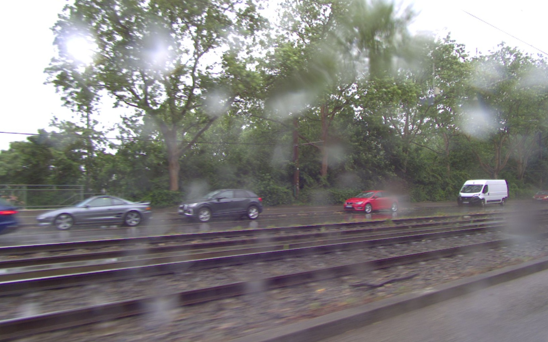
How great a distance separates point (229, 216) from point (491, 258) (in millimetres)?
13071

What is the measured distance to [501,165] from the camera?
53809 millimetres

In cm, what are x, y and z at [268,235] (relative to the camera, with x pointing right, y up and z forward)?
(-12, -153, 798)

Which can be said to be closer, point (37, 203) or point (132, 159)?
point (37, 203)

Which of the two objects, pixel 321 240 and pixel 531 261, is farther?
pixel 321 240

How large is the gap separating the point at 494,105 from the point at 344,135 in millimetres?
22047

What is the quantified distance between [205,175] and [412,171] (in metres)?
23.9

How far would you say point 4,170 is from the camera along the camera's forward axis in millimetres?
17130

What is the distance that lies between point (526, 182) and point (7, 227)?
6434 centimetres

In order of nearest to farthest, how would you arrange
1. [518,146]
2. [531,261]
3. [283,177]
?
[531,261] → [283,177] → [518,146]

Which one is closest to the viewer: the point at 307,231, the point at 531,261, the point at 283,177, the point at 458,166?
the point at 531,261

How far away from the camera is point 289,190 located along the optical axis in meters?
25.6

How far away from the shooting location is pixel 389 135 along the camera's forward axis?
3205cm

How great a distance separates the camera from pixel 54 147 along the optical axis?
2024 centimetres

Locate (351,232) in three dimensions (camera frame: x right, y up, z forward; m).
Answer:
(2.25, -1.72, 9.60)

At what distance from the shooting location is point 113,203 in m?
13.0

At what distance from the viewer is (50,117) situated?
21.9 m

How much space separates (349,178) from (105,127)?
2016 cm

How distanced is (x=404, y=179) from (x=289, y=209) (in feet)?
57.1

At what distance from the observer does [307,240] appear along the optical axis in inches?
297

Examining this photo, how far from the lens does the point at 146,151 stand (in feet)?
64.0

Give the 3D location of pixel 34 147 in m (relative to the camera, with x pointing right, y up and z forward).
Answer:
(-13.18, 1.24, 18.05)

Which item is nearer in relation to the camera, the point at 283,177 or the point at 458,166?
the point at 283,177
